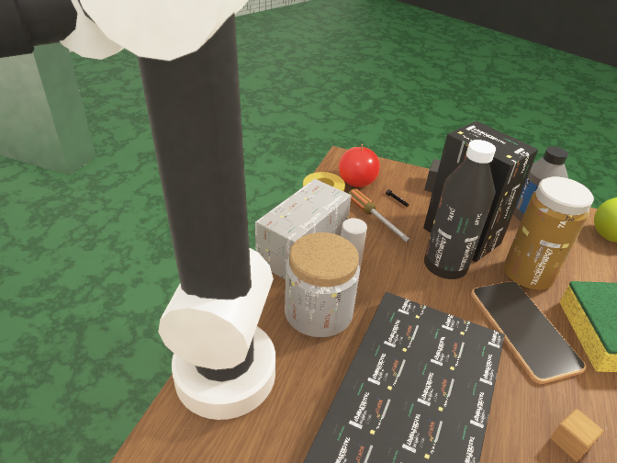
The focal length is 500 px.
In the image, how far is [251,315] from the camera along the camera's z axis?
42.6cm

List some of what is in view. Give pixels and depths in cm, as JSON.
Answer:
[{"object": "jar", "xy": [321, 284], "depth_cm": 51.6}, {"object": "box", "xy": [299, 220], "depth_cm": 62.3}, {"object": "sponge", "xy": [612, 328], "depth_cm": 55.4}]

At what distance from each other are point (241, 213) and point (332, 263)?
0.177 meters

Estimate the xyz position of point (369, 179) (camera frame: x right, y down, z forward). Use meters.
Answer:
(0.096, -0.082, 0.785)

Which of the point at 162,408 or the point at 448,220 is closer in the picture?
the point at 162,408

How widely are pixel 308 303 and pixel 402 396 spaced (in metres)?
0.133

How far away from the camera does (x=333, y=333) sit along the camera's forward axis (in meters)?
0.566

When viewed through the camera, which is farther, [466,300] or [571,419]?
[466,300]

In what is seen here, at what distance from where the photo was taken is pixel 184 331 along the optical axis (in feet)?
1.380

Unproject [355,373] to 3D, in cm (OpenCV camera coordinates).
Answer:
(4.9, 14.6, 51.2)

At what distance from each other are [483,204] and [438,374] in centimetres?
20.4

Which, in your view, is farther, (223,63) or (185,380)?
(185,380)

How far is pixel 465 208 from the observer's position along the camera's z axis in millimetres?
585

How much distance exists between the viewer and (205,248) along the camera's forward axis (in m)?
0.375

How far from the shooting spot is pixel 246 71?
2.679m

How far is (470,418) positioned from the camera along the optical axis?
479 millimetres

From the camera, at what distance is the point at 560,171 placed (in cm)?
70.6

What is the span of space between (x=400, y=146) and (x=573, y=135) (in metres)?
0.864
